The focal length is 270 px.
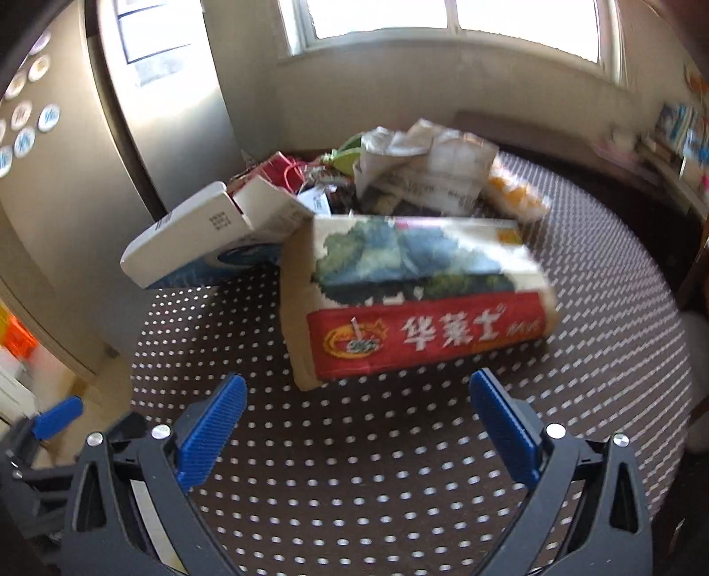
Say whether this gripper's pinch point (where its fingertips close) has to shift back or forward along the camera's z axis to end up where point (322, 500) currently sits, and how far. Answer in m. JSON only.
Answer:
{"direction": "back", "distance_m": 0.021}

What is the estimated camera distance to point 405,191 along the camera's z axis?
23.8cm

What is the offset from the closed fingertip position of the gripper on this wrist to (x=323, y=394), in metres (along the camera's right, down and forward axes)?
(-0.020, 0.019, 0.019)

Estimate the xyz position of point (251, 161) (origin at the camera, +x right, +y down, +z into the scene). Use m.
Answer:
(-0.570, -0.732, 1.259)

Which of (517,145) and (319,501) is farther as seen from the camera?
(517,145)

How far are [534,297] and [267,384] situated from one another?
0.559 feet

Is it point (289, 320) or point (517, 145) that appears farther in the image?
point (517, 145)

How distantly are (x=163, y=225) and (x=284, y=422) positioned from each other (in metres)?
0.13

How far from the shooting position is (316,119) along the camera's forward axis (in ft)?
3.60

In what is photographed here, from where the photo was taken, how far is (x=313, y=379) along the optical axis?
13.8cm

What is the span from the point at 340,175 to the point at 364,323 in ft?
0.69

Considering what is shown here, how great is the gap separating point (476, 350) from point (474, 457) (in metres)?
0.06

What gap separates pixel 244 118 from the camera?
117.4 centimetres

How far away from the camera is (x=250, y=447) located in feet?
0.42

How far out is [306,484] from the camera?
0.11 metres

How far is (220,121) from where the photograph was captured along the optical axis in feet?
2.56

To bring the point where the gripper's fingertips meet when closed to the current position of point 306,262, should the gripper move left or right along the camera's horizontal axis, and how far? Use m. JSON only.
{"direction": "left", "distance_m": 0.029}

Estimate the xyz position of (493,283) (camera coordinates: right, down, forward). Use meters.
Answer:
(0.077, -0.008, 0.141)

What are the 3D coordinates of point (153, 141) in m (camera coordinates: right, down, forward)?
(-0.635, -0.486, 0.564)

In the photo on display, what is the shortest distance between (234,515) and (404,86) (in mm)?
1251

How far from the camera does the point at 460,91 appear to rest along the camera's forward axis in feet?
2.54

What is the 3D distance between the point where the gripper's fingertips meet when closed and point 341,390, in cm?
2.7

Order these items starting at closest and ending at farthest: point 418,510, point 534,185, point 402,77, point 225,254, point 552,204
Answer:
1. point 418,510
2. point 225,254
3. point 552,204
4. point 534,185
5. point 402,77

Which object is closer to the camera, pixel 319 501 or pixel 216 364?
pixel 319 501

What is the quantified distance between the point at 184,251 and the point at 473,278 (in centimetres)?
15.8

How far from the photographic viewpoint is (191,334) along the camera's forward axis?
0.19m

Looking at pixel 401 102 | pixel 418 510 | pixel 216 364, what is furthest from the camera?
pixel 401 102
